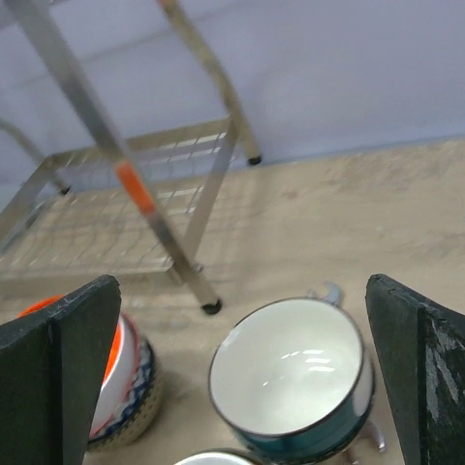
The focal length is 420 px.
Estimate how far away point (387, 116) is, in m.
0.557
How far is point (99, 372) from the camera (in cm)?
12.7
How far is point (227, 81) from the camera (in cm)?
54.4
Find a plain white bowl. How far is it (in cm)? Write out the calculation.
Location: (286, 365)
Edges: (219, 411), (352, 322)
Apparent size = sqrt((352 - 219)^2 + (411 - 322)^2) = 160 px
Real size ≈ 10.9 cm
Depth = focal length * real size / apparent size = 420 * 10.9 / 160 = 28.6 cm
